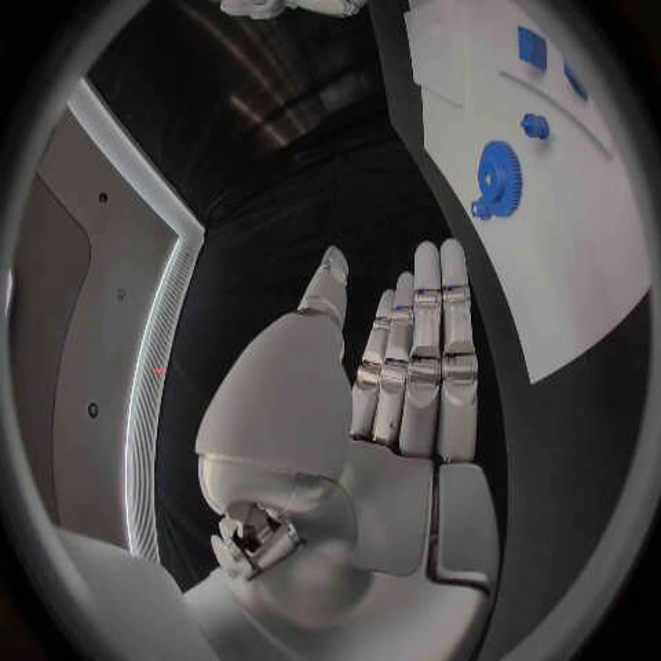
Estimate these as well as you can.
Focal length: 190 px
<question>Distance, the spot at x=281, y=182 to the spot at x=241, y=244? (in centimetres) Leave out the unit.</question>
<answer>49.5</answer>
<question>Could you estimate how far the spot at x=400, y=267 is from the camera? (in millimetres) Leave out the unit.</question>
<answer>704</answer>
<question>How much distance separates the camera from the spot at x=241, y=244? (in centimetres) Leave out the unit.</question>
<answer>122.9</answer>
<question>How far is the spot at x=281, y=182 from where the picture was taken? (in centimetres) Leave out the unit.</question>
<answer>125.3</answer>
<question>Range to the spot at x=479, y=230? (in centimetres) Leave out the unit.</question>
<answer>18.1</answer>
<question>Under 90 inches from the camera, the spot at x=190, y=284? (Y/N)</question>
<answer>Y</answer>
